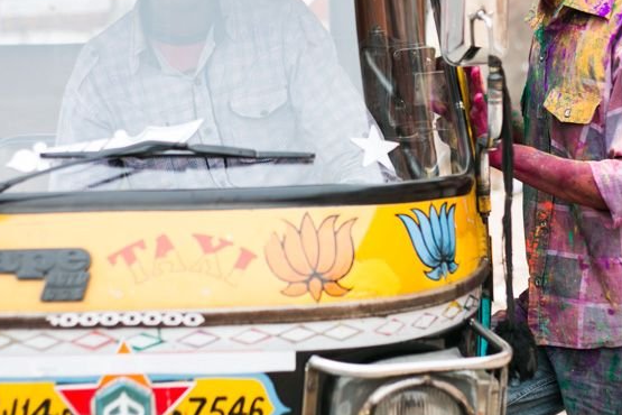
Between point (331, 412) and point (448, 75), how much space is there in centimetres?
89

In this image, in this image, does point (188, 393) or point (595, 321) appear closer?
point (188, 393)

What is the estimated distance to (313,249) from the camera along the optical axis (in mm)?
2618

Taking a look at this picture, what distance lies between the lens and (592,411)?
3.10 meters

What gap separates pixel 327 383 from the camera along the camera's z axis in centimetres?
254

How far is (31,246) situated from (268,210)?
0.45 meters

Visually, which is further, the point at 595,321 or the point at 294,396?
the point at 595,321

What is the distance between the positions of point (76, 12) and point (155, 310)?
1.00m

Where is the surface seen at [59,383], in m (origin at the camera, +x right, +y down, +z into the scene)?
(-0.46, 0.32, 2.49)

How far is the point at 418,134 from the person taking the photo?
2.97 metres

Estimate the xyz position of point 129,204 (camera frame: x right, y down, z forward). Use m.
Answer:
(-0.35, -0.01, 2.61)

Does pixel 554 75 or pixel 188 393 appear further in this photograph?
pixel 554 75

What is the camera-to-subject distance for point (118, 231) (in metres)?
2.58

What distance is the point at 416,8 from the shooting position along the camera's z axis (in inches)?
122

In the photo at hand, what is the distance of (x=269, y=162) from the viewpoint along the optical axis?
9.05ft

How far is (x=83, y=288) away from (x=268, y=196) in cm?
40

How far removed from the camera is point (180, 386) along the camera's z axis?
2.50 meters

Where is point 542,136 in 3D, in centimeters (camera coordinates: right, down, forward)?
(53, -16, 311)

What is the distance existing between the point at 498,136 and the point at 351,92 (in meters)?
0.38

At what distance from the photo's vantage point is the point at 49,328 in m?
2.49

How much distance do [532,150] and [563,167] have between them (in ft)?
0.27
